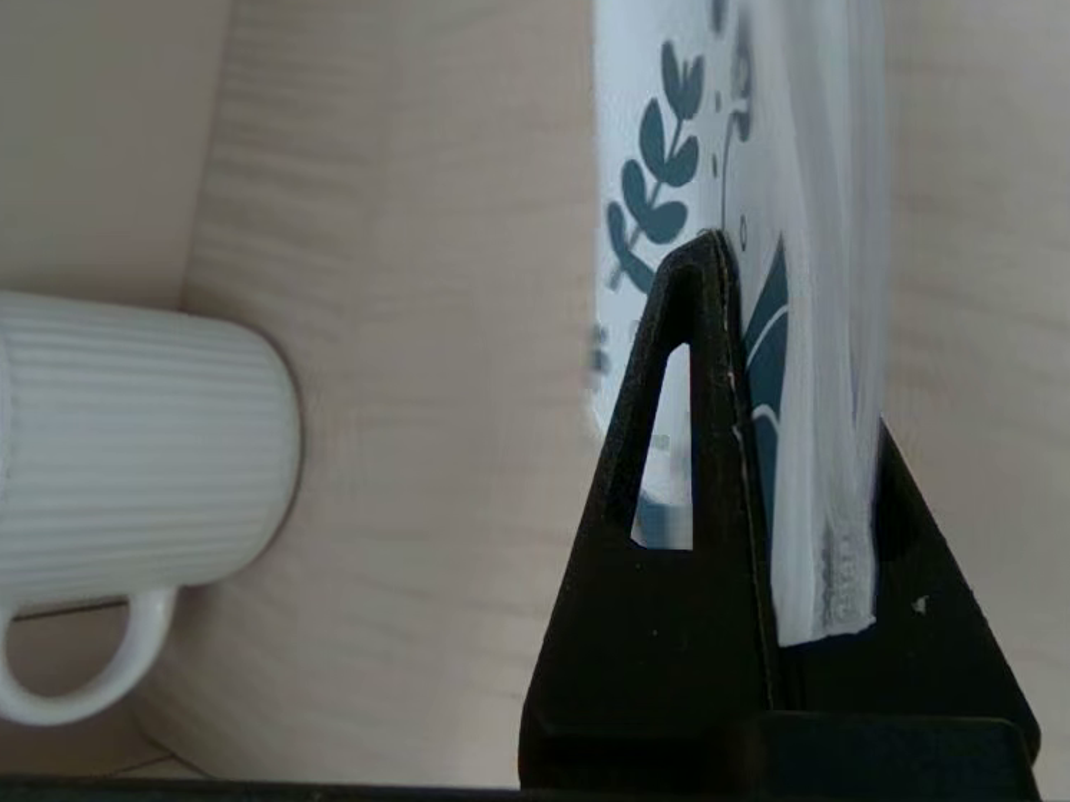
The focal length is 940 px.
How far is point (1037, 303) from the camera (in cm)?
20.0
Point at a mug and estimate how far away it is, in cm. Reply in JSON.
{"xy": [68, 459], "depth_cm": 25.0}
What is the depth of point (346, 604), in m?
0.297
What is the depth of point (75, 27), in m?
0.332
